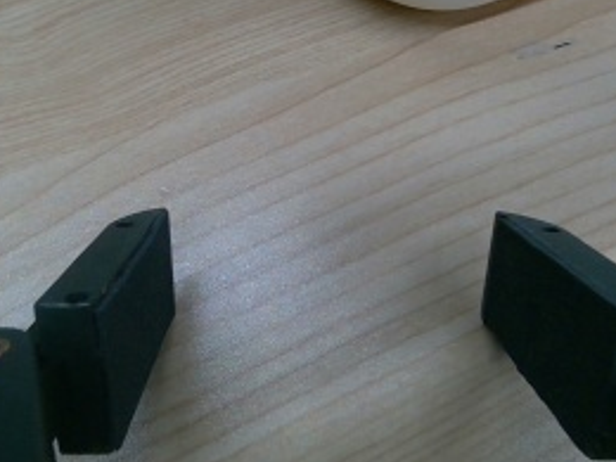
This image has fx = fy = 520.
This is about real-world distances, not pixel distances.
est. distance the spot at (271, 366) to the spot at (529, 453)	5 centimetres
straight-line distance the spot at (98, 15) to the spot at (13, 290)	9 centimetres
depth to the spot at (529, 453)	10 centimetres
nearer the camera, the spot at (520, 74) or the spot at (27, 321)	The spot at (27, 321)
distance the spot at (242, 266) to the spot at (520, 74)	9 centimetres
